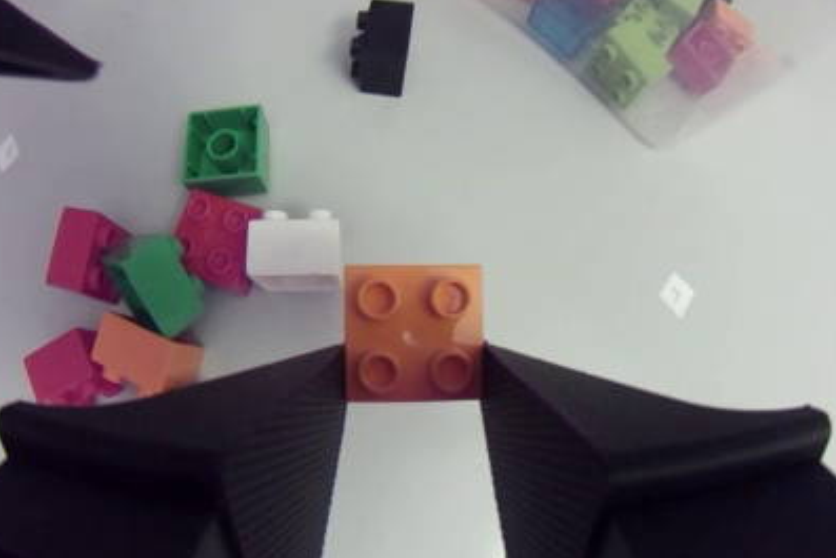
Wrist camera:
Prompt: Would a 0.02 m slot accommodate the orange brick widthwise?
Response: no

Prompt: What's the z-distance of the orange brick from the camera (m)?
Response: 0.103 m

